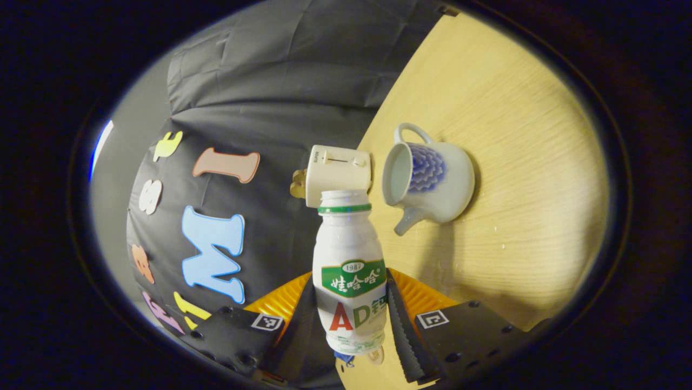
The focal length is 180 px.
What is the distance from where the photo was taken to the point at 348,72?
587 millimetres

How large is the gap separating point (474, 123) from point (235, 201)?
703mm

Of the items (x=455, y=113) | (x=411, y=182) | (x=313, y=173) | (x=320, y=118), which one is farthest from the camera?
(x=320, y=118)

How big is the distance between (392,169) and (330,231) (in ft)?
0.369

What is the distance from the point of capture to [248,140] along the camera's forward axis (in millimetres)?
666

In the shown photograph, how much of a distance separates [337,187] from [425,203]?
0.333 metres

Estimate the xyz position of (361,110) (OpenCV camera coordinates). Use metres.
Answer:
(0.059, -0.498, 0.770)

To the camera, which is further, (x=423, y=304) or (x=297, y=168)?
(x=297, y=168)

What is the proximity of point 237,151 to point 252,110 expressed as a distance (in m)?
0.262

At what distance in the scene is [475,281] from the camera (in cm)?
10.3

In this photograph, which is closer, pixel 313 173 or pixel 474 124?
pixel 474 124

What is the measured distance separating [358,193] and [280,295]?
0.089 m

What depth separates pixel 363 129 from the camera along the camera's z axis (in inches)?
31.57

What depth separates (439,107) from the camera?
20.0cm

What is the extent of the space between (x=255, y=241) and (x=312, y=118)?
2.147ft

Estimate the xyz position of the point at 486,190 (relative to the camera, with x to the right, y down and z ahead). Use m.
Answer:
(0.120, -0.007, 0.120)

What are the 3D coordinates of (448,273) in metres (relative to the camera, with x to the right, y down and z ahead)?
(0.100, 0.086, 0.142)

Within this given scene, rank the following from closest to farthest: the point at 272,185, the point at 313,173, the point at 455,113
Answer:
the point at 455,113, the point at 313,173, the point at 272,185

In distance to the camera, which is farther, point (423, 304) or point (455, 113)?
point (455, 113)

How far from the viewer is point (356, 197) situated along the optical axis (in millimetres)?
108

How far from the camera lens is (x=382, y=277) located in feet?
0.345

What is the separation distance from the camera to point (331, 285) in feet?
0.315

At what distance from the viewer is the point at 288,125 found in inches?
28.66
